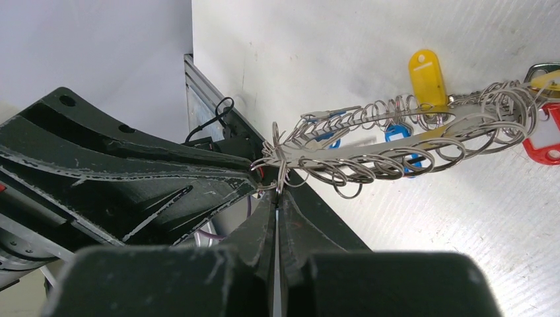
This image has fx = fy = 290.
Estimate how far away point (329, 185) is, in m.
0.348
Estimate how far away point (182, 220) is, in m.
0.171
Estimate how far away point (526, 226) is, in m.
0.190
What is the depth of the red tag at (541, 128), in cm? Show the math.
Actual span ≈ 3.3 cm
Edges: (541, 108), (541, 163)
Span in the image = 163 - 108 = 55 px
Depth = focal length × actual span / span in the image = 290 × 3.3 / 55 = 17.4 cm
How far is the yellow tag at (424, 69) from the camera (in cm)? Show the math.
Actual span ≈ 4.3 cm
Edges: (420, 50), (432, 105)
Span in the image = √((432 - 420)² + (105 - 50)²) = 56 px
Depth = focal length × actual span / span in the image = 290 × 4.3 / 56 = 22.3 cm
